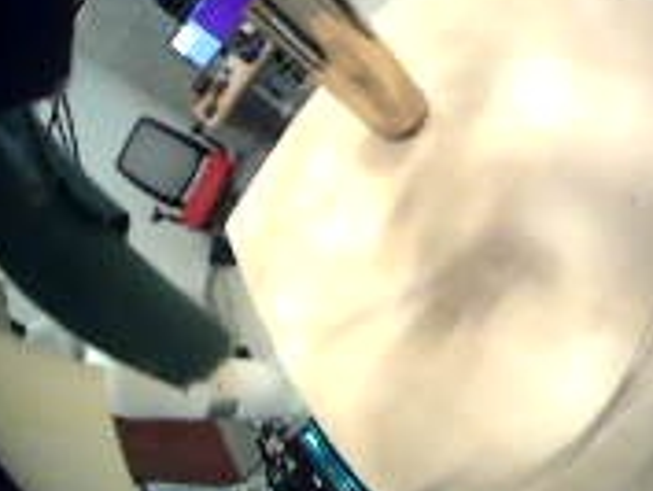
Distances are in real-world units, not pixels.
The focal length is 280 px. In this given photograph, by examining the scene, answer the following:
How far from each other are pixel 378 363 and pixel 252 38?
1827 mm

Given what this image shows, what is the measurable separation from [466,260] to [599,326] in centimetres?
15.4

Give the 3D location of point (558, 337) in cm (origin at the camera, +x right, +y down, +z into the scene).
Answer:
(20.2, 10.4, 20.4)

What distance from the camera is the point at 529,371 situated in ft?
0.715

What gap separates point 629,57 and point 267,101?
246.5cm

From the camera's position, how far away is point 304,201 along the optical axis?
53.4 cm

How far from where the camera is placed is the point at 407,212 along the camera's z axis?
0.359 metres

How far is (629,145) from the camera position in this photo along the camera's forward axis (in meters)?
0.162

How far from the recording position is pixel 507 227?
0.259 metres

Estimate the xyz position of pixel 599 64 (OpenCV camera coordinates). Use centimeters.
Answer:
(33.4, -20.0, 18.0)

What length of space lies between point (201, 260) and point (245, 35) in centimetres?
188.0

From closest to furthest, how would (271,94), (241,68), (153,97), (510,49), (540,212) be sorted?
(540,212) < (510,49) < (241,68) < (153,97) < (271,94)

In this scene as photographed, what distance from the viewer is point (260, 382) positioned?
43.8 cm

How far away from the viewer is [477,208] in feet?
0.943

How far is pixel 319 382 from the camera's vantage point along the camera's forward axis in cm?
40.1

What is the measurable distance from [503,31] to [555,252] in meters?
0.366

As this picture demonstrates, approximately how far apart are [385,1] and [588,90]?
2601mm

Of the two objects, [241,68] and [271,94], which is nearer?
[241,68]

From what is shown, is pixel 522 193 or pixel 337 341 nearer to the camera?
pixel 522 193

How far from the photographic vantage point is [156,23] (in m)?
1.513

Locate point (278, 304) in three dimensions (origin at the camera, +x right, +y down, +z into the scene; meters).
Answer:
(-0.084, 0.104, 0.508)

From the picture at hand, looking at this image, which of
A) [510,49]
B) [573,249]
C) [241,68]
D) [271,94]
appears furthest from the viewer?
[271,94]

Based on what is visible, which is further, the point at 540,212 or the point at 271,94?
the point at 271,94
